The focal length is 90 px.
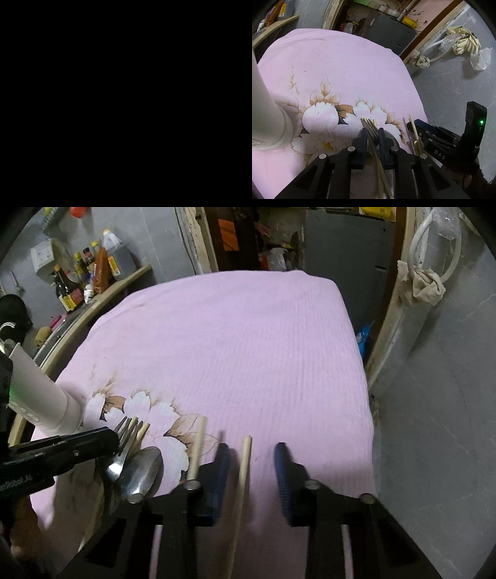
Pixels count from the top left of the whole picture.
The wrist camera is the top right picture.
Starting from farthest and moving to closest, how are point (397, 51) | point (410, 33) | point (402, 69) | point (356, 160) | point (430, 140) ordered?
point (397, 51), point (410, 33), point (402, 69), point (430, 140), point (356, 160)

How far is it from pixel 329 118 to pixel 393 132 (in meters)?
0.112

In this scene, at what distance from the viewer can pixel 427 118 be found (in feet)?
2.119

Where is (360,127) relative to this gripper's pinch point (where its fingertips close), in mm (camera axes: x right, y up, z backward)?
(-17, 4, -3)

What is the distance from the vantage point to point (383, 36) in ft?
2.592

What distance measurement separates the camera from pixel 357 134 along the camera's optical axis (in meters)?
0.127

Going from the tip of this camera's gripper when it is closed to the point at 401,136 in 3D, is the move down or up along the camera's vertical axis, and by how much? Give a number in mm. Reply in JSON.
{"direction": "down", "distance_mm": 21}

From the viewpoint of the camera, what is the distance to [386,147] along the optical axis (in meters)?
0.085

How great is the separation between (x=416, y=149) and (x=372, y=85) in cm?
15.1

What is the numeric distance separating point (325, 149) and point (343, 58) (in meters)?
0.178

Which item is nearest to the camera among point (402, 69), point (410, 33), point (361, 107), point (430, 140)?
point (430, 140)

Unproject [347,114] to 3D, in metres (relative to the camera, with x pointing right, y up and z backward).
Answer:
(-0.036, -0.011, -0.132)

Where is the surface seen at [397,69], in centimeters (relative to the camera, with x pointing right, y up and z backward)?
(7.9, 11.8, -27.9)

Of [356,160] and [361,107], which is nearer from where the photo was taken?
[356,160]

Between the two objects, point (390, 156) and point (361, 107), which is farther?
point (361, 107)

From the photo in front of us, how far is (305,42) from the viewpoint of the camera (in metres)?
0.139

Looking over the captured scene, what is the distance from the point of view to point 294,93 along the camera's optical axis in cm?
10.4

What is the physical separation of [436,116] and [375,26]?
975mm

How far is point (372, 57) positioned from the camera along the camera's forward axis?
238 mm

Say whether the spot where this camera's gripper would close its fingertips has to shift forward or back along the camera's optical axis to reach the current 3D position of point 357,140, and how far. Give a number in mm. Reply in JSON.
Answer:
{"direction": "back", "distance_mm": 37}

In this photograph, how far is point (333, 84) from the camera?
0.471 feet

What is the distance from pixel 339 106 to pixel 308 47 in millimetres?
162

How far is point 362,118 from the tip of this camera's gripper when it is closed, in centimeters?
2.6

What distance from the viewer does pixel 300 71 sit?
118mm

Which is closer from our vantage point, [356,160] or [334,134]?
[356,160]

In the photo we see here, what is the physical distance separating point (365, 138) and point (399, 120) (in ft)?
0.354

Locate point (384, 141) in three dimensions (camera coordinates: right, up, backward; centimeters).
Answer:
(1.3, -3.6, -9.5)
